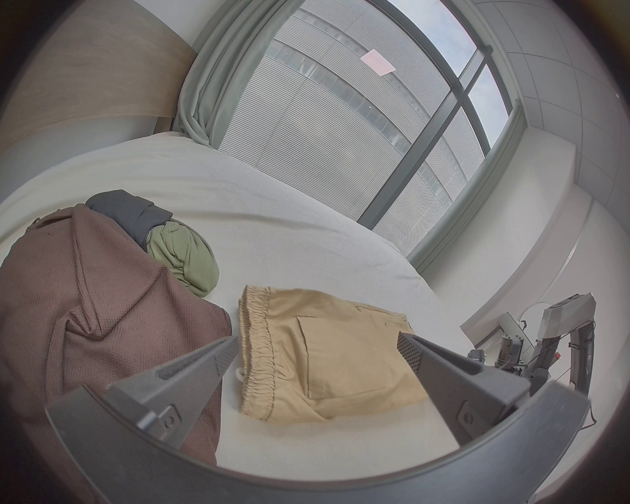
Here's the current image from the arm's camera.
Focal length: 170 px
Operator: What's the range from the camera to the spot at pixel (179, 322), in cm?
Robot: 14.9
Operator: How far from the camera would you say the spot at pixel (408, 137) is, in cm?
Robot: 115.7
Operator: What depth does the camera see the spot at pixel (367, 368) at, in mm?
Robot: 227
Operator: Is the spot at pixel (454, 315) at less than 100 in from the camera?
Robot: yes
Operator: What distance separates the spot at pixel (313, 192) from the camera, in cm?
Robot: 127.6
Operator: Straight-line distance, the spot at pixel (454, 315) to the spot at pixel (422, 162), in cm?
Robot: 160.7
